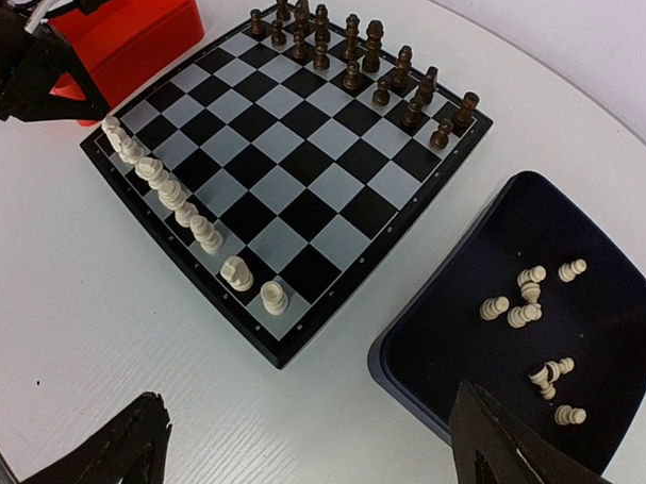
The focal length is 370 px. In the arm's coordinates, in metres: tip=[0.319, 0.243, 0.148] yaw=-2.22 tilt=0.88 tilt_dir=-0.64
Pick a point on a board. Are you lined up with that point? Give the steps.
Board: at (305, 172)
Where the gripper would land if lowered straight down: (312, 396)
Offset right in the image ≈ -0.003 m
Offset up in the image ≈ 0.165 m
Image right, in the arm's axes = (cos(yaw), sin(yaw)) = (cos(-2.22), sin(-2.22)) = (-0.605, -0.797)
Image up, in the arm's axes = (-sin(yaw), cos(yaw)) = (0.797, -0.605)
Move = offset right × image right + offset up × image up = -0.003 × (-0.605, -0.797) + 0.165 × (0.797, -0.605) = (0.133, -0.097) m
Target = tip + move = (0.319, 0.243) + (0.133, -0.097) = (0.452, 0.146) m
Length of the move = √(0.133² + (-0.097)²) = 0.165 m
Lined up (within 0.02 m)? 0.165 ≥ 0.02, so no
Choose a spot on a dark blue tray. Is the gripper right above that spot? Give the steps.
Dark blue tray: at (599, 321)
Where the gripper would land if lowered straight down: (312, 396)
Offset right in the image ≈ 0.248 m
Offset up in the image ≈ 0.031 m
Image right, in the arm's axes = (cos(yaw), sin(yaw)) = (cos(-2.22), sin(-2.22)) = (-0.605, -0.797)
Image up, in the arm's axes = (-sin(yaw), cos(yaw)) = (0.797, -0.605)
Move = offset right × image right + offset up × image up = 0.248 × (-0.605, -0.797) + 0.031 × (0.797, -0.605) = (-0.125, -0.216) m
Target = tip + move = (0.319, 0.243) + (-0.125, -0.216) = (0.194, 0.027) m
Length of the move = √((-0.125)² + (-0.216)²) = 0.250 m
Lined up (within 0.02 m)? 0.250 ≥ 0.02, so no
